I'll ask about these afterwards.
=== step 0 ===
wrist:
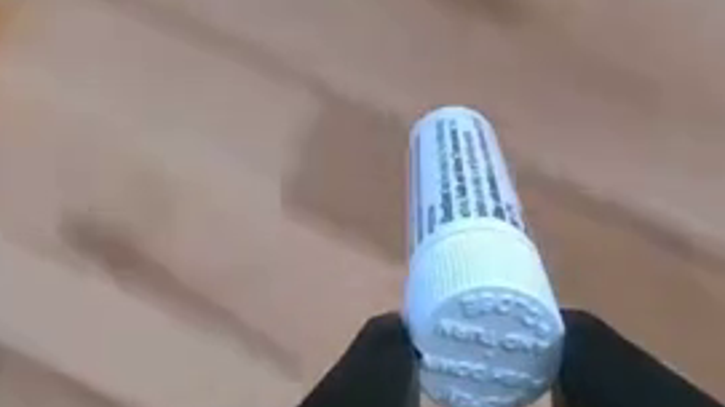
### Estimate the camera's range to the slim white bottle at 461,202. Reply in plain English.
Somewhere near 12.1 cm.

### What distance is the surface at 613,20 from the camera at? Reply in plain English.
Estimated at 22.2 cm.

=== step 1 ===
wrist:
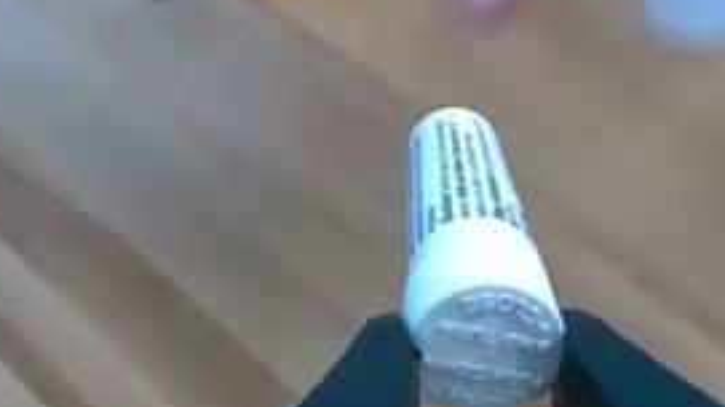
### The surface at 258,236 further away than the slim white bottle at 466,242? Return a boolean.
true

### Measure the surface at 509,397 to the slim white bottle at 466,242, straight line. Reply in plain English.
About 2.0 cm, straight-line.

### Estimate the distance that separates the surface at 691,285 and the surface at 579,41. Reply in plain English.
They're about 8.2 cm apart.

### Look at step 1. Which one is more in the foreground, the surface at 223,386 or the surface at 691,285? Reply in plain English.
the surface at 691,285

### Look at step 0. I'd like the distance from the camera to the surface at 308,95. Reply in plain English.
Somewhere near 24.8 cm.

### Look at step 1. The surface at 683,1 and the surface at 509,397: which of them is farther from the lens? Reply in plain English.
The surface at 683,1 sits farther back.

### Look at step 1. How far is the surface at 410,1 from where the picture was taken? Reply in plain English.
Depth: 28.4 cm.

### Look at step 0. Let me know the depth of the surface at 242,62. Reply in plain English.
It's about 25.0 cm away.

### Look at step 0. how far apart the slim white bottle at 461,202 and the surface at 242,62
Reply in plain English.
Roughly 14.3 cm.

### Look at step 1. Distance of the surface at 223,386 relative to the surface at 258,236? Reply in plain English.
That's roughly 7.4 cm.

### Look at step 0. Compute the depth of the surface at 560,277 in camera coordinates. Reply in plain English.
Somewhere near 24.5 cm.

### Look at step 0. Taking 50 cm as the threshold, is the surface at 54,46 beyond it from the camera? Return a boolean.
false

